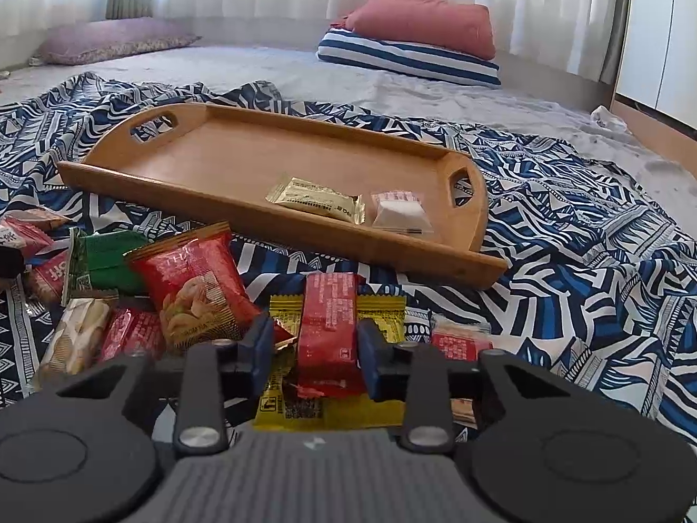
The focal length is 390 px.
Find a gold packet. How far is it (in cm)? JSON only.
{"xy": [298, 195], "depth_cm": 30.7}
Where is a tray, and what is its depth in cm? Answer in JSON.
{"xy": [213, 168], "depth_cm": 36.6}
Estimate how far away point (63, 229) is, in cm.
25.0
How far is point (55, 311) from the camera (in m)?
0.18
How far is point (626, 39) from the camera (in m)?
1.07
